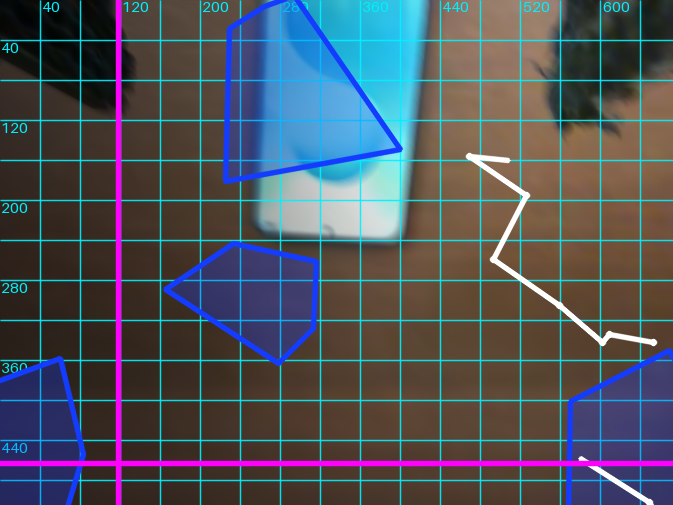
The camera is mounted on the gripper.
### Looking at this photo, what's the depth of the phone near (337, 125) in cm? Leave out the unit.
22.5

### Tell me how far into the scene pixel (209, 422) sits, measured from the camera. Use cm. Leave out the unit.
27.1

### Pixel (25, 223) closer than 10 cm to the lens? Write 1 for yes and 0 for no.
0

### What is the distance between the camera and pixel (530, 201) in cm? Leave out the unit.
24.3

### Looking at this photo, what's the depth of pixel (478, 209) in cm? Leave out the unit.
24.4

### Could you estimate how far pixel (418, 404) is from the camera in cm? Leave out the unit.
27.2

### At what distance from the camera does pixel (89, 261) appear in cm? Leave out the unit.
24.5

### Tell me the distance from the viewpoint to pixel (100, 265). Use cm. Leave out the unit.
24.6

